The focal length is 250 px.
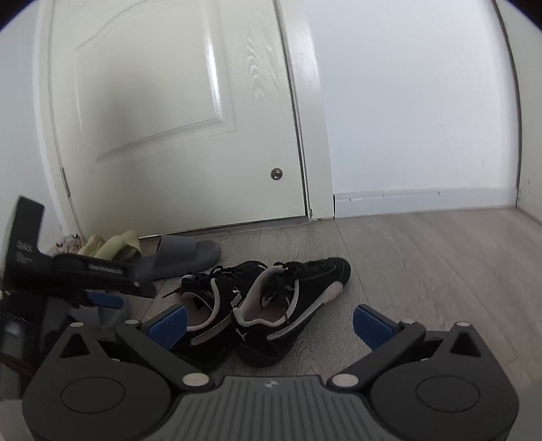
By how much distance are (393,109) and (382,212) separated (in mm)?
281

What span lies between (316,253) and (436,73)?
59.3 cm

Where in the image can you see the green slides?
[116, 245]

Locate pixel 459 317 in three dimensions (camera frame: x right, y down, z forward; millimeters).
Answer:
(297, 128, 307)

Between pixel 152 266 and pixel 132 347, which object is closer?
pixel 132 347

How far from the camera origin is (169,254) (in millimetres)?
494

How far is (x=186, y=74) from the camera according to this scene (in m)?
0.50

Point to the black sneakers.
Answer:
(264, 298)

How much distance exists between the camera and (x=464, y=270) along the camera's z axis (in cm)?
40.3

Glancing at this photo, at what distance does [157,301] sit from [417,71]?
2.720 feet

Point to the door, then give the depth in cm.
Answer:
(169, 119), 55.4 cm

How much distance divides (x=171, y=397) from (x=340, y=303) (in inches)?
15.12

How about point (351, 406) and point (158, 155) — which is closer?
point (351, 406)

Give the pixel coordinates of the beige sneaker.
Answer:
(69,243)

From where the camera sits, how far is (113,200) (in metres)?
0.65

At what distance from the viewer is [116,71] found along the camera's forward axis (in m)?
0.48

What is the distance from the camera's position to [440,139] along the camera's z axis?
1.742 ft

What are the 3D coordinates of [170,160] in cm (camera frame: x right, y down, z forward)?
(-27.9, -20.6, 60.1)

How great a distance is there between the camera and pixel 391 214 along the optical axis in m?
0.65

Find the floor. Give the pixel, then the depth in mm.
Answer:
[424,264], 452 mm

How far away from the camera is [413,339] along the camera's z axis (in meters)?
0.07

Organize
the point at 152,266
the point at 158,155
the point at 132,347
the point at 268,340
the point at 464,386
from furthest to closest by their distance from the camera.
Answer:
1. the point at 158,155
2. the point at 152,266
3. the point at 268,340
4. the point at 132,347
5. the point at 464,386
